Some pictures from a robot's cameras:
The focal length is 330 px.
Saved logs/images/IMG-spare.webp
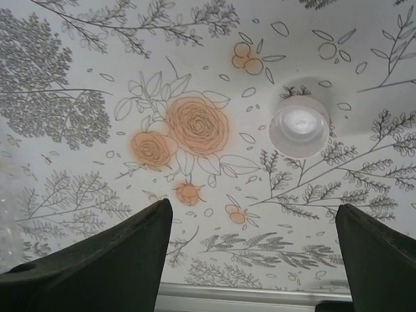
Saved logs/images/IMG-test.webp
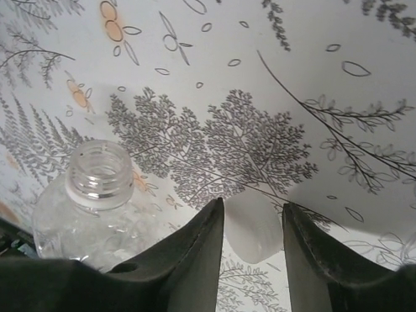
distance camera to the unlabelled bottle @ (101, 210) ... 16 cm
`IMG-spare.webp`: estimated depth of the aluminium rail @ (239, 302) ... 29 cm
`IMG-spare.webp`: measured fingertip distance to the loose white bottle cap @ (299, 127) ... 5 cm
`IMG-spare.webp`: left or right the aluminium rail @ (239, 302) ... left
